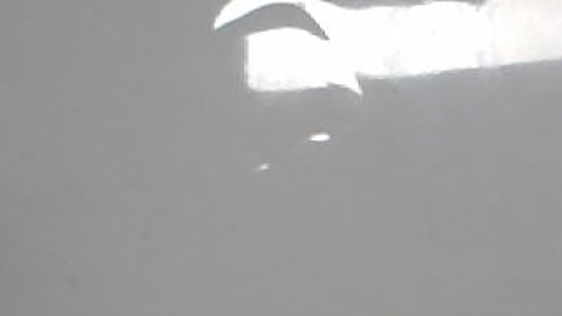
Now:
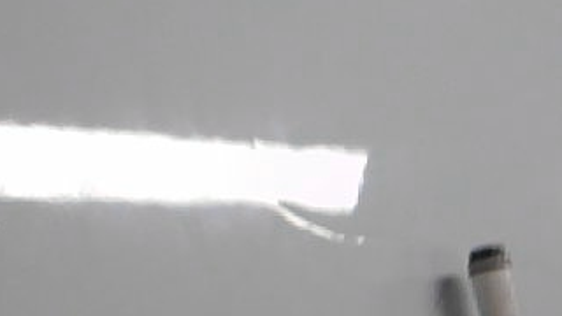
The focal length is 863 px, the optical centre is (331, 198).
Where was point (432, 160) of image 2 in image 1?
out of view
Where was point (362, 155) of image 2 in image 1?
out of view
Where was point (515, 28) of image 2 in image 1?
out of view
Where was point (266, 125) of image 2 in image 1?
out of view
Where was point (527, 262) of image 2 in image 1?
out of view
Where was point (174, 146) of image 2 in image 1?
out of view
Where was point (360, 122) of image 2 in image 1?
out of view
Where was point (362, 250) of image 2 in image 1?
out of view
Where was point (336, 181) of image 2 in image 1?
out of view
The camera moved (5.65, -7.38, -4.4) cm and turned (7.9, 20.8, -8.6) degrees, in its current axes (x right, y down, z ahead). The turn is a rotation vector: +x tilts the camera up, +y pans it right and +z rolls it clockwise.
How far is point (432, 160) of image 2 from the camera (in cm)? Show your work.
In image 1: out of view, so can't triangulate
Depth by eye ≈ 33.7 cm
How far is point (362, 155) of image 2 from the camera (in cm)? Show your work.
In image 1: out of view, so can't triangulate
Depth by eye ≈ 32.0 cm
